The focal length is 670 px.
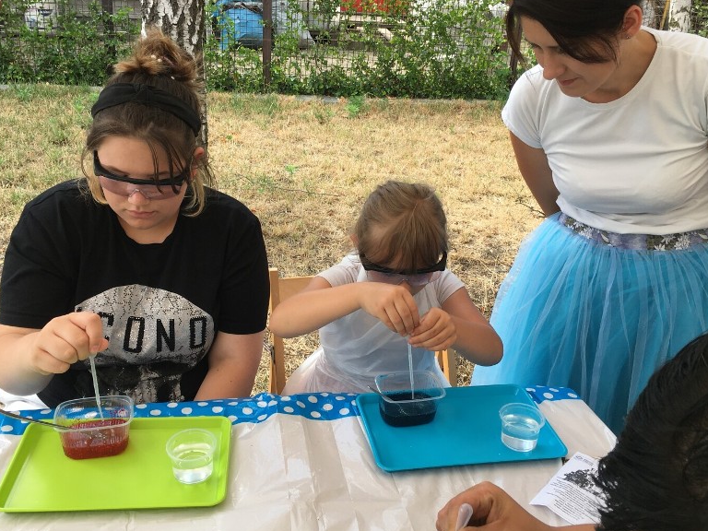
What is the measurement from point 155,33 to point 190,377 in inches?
35.1

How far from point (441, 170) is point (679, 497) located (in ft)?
16.0

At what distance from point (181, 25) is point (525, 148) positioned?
1665 mm

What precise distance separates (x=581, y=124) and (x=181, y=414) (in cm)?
130

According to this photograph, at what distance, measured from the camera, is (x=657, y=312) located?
1909 mm

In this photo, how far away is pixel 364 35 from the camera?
23.9 feet

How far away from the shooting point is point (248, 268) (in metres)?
1.76

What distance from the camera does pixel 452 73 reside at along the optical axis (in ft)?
24.7

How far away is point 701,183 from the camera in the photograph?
1.81 m

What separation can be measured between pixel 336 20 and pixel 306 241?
405 cm

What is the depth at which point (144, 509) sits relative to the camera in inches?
45.0

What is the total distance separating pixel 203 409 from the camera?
4.74 ft

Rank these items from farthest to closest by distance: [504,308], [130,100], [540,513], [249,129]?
[249,129] → [504,308] → [130,100] → [540,513]

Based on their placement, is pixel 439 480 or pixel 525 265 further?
pixel 525 265

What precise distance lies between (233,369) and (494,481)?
746 millimetres

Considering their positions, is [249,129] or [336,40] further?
[336,40]

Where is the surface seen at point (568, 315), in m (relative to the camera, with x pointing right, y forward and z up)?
(0.65, 2.03, -0.15)

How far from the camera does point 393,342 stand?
1973mm

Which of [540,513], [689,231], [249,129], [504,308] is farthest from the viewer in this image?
[249,129]

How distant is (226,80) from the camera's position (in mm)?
7012

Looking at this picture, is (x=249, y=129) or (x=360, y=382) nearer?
(x=360, y=382)

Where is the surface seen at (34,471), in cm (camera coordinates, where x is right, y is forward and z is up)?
(-58, 122, -37)

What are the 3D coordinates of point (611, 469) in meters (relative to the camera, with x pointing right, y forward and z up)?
(0.29, 0.75, -0.23)
